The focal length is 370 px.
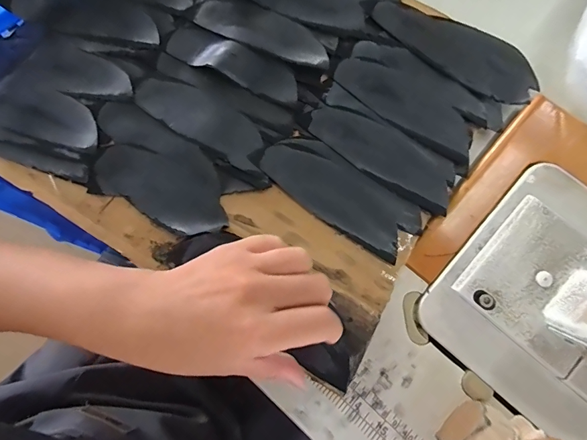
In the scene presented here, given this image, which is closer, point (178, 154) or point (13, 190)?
point (178, 154)

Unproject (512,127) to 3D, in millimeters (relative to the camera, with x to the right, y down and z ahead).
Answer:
(193, -81, 329)

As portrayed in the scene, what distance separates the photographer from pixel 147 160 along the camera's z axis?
32.0 cm

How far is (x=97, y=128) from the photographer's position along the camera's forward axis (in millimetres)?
320

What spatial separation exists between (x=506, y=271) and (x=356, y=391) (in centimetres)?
14.9

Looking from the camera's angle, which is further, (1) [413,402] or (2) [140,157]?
(2) [140,157]

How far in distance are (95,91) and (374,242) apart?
27.8 centimetres

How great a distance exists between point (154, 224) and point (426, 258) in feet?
0.743

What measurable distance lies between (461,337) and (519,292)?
0.185 feet

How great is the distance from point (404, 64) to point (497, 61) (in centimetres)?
8.8

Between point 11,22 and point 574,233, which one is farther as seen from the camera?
point 11,22

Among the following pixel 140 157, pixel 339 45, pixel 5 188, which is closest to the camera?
pixel 140 157

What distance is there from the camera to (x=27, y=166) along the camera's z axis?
317mm

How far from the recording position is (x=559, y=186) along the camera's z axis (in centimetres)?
30.6

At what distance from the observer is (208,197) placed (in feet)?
1.028

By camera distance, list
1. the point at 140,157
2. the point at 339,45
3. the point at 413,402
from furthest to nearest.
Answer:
the point at 339,45
the point at 140,157
the point at 413,402

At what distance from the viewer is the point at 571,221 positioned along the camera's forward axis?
29.7 cm

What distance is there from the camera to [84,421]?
1.208 ft

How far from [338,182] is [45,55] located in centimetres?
29.4

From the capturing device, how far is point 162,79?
0.341 m

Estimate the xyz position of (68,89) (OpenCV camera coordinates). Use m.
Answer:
(-0.201, -0.117, 0.335)

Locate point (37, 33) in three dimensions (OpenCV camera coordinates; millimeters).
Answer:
(-240, -175, 352)

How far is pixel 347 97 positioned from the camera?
34.3 cm
